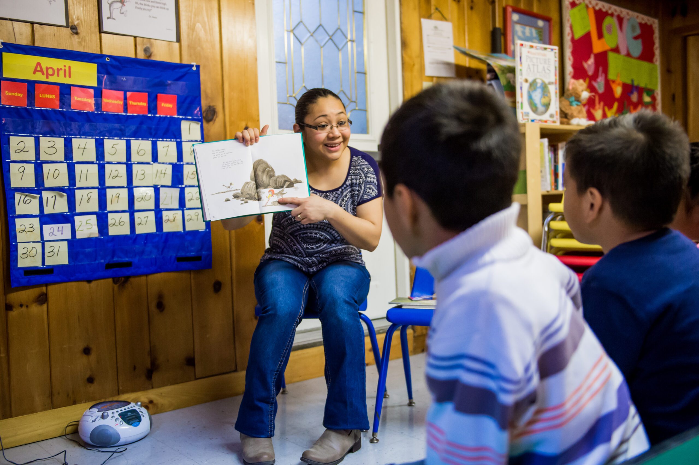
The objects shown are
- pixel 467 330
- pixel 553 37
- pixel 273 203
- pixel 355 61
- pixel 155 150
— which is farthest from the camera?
pixel 553 37

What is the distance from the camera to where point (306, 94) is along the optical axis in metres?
1.91

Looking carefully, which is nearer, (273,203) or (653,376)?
(653,376)

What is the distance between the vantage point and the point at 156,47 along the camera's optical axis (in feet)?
6.73

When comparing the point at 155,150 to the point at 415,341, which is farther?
the point at 415,341

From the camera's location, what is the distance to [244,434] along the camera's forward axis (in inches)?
65.7

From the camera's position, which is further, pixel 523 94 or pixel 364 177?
pixel 523 94

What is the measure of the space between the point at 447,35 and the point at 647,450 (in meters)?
2.63

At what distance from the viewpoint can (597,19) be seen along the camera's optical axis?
3676 mm

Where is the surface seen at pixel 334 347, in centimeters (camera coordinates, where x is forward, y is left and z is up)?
(167, 4, -35)

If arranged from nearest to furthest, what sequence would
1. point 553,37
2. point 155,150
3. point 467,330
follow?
point 467,330 → point 155,150 → point 553,37

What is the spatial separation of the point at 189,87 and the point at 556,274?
1.84 m

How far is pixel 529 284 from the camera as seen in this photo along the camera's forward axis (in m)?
0.51

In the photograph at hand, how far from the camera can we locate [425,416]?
6.58 feet

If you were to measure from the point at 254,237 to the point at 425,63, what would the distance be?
128 cm

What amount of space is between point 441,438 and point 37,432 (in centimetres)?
180

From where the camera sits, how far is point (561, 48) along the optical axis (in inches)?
138

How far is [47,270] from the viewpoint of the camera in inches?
73.2

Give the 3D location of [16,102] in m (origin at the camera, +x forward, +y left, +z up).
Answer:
(1.79, 1.07, 0.42)

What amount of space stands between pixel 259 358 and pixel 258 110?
109 cm

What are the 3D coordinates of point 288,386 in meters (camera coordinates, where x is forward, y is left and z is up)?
(2.38, 0.26, -0.66)

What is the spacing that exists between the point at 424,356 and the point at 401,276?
42 centimetres

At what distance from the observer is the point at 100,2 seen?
1.94 meters
